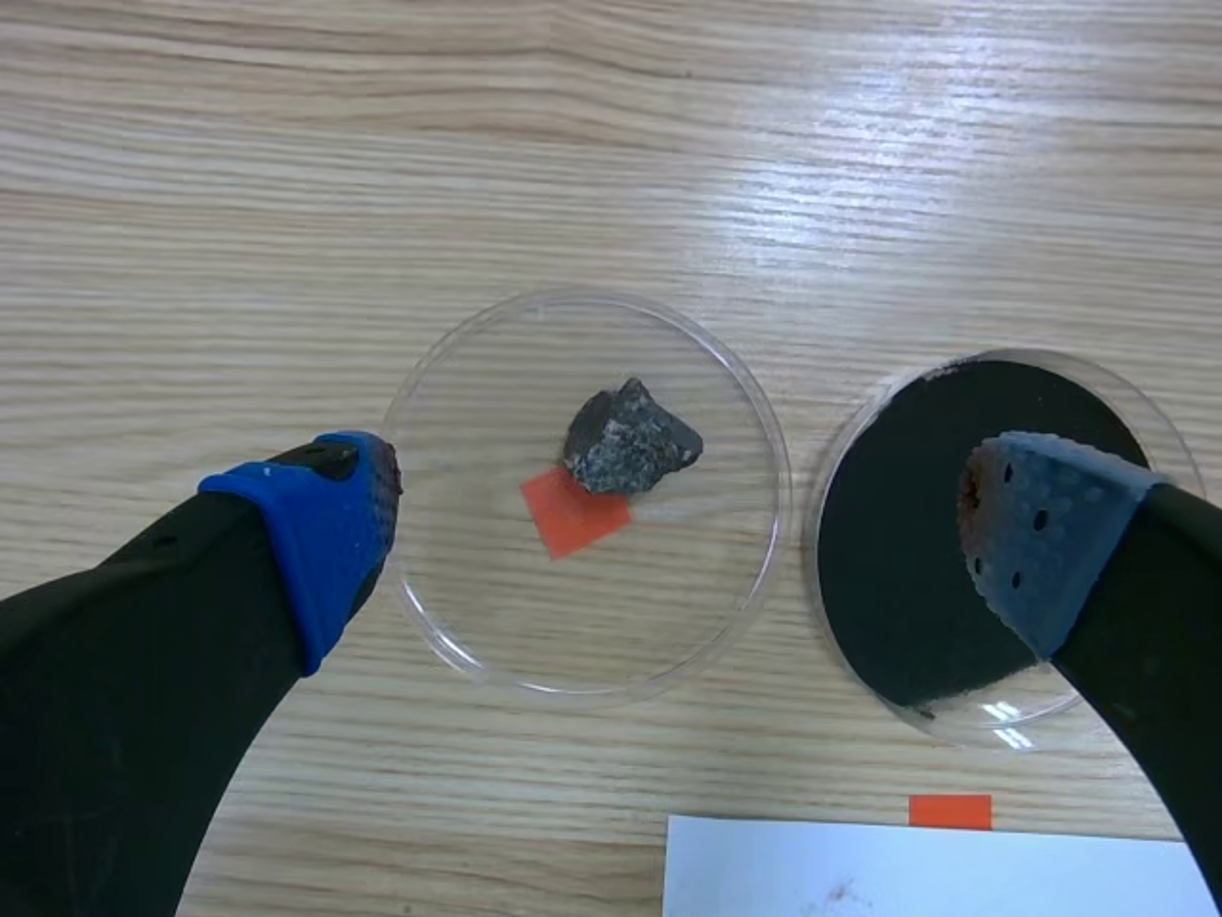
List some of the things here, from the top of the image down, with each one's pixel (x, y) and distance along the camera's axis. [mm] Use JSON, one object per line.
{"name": "dark gray rock", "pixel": [623, 442], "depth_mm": 163}
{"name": "orange paper square", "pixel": [568, 518], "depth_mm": 180}
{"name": "clear petri dish", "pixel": [648, 606], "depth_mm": 181}
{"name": "black round disc", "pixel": [904, 610], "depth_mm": 181}
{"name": "clear petri dish", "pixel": [1033, 707], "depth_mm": 182}
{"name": "orange paper square", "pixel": [925, 810], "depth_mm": 183}
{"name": "white paper sheet", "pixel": [715, 868], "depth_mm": 182}

